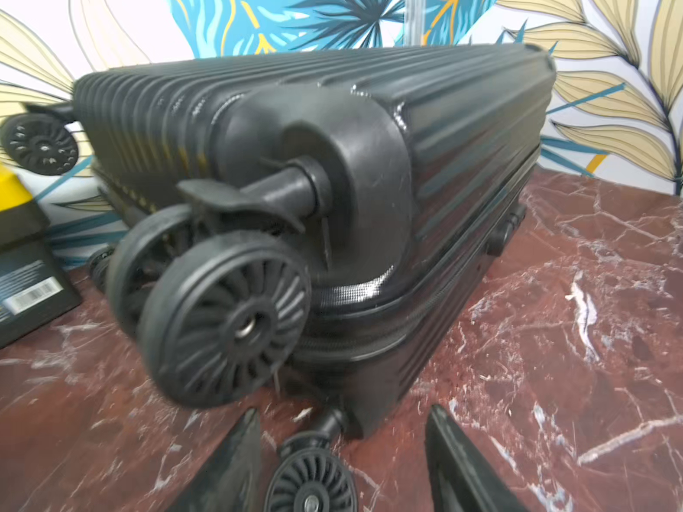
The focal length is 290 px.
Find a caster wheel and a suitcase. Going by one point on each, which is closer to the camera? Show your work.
Caster wheel: pixel (313, 485), depth ≈ 15.8 cm
Suitcase: pixel (313, 182), depth ≈ 10.5 cm
Compare the depths: 10.5 < 15.8
Closer to the camera: suitcase
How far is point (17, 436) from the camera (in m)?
0.243
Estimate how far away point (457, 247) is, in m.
0.181
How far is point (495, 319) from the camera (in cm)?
30.2
